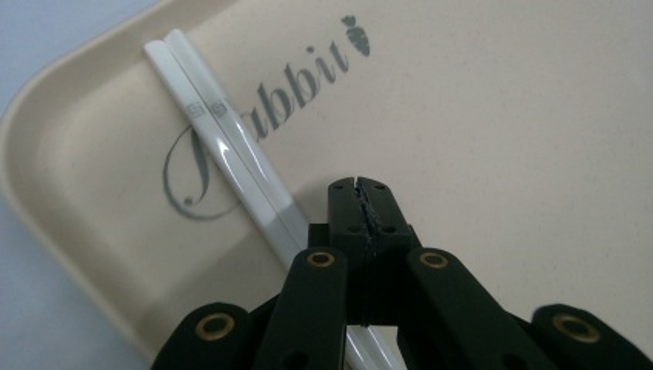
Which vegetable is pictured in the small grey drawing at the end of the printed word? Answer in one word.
Carrot
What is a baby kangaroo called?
A joey
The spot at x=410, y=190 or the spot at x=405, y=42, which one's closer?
The spot at x=410, y=190.
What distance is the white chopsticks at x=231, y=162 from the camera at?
Around 11.3 centimeters.
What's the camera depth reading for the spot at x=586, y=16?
Around 16.4 centimeters.
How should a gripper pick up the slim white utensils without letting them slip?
Grip them gently but firmly near the middle, keeping the pair together.
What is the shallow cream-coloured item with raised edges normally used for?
Carrying or serving things
